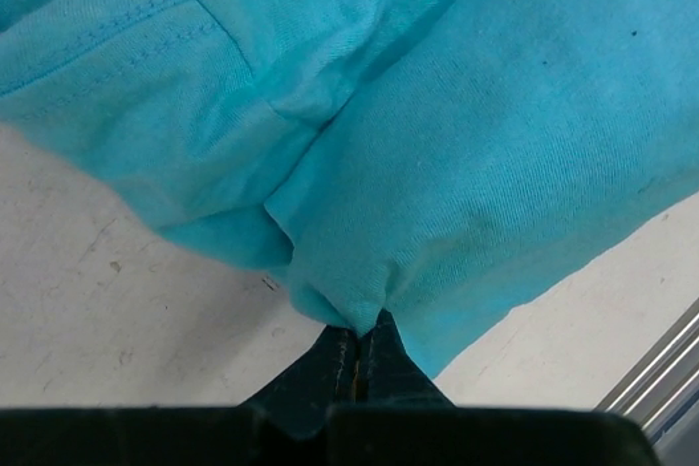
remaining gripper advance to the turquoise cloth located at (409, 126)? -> About 1.7 cm, forward only.
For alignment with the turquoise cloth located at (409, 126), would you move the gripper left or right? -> Looks like right.
